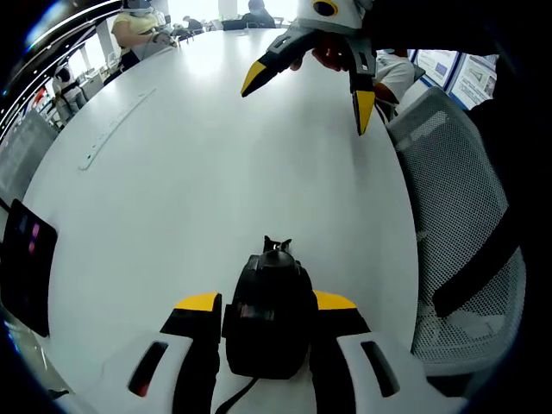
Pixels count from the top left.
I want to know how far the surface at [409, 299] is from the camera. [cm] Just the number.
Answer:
16.1
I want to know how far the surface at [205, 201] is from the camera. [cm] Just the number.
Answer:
20.5
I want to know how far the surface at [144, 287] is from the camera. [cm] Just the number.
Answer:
15.3
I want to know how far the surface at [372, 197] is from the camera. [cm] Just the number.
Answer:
22.0
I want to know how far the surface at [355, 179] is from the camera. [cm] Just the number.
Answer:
23.1
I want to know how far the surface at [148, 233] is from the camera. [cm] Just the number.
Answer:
18.2
